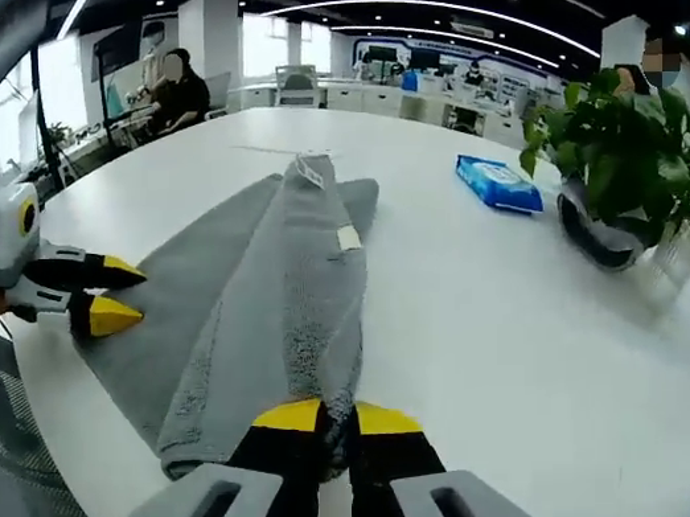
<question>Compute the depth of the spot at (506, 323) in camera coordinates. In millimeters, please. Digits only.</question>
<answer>205</answer>
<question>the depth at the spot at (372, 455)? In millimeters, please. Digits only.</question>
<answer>68</answer>
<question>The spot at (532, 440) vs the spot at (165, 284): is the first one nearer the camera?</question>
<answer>yes</answer>
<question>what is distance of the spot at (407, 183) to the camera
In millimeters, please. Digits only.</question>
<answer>423</answer>
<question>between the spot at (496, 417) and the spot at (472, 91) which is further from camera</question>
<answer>spot at (472, 91)</answer>
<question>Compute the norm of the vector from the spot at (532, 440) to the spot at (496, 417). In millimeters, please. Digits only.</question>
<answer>34</answer>
